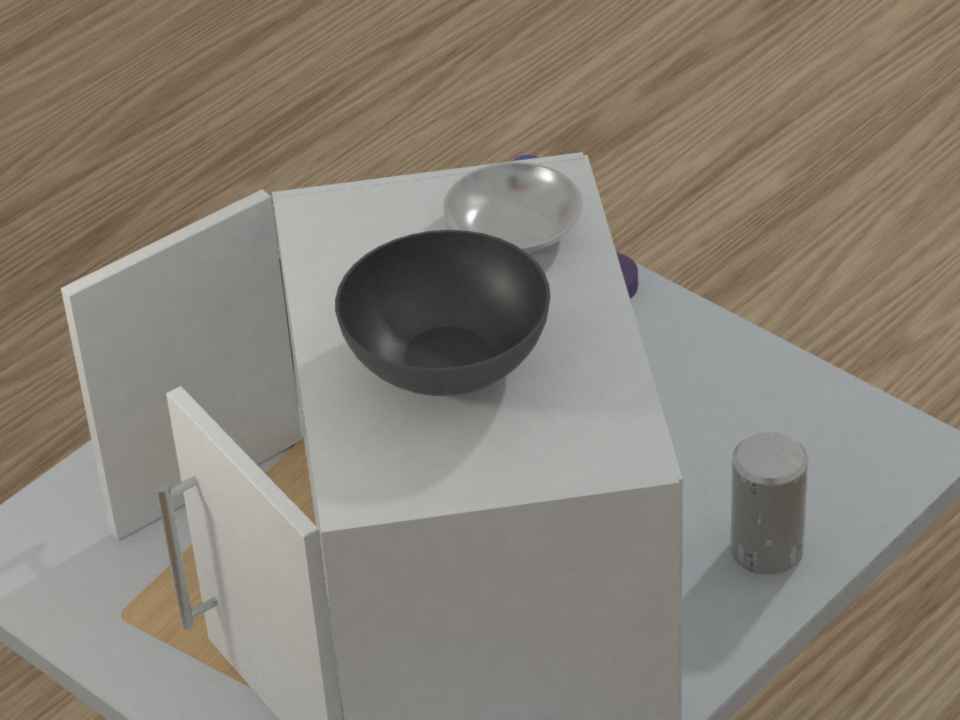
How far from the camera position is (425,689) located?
214.8cm

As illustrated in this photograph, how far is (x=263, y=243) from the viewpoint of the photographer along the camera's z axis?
234.8 cm

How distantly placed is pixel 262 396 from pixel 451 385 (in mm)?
431

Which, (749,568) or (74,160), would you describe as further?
(74,160)

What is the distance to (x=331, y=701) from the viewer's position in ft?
7.029

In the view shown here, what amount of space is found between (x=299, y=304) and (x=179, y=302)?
0.158 m

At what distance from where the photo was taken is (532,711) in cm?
218.6

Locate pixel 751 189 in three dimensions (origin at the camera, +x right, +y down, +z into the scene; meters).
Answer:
(0.385, -0.242, 3.737)

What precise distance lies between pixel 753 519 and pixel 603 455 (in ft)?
0.996

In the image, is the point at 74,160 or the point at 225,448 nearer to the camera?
the point at 225,448

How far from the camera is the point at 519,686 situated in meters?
2.163

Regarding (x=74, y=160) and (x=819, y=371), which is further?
(x=74, y=160)

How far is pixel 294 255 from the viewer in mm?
2260

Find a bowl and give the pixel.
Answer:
(515, 204)

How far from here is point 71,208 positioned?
148.76 inches

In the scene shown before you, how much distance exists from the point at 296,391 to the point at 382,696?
1.658 ft

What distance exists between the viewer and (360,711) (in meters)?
2.154

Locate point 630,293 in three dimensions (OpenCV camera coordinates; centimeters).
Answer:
(15.1, -6.7, 265.1)
